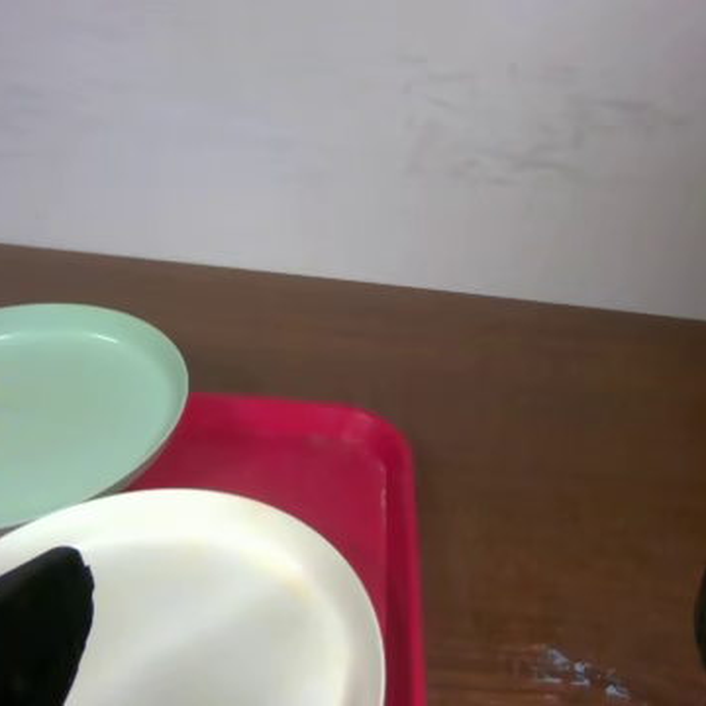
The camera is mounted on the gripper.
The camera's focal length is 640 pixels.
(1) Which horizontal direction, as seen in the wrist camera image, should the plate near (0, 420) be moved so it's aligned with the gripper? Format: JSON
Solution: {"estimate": "right"}
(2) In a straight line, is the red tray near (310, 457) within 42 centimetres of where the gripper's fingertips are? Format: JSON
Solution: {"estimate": true}
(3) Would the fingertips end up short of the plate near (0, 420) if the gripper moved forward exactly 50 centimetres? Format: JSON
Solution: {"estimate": false}
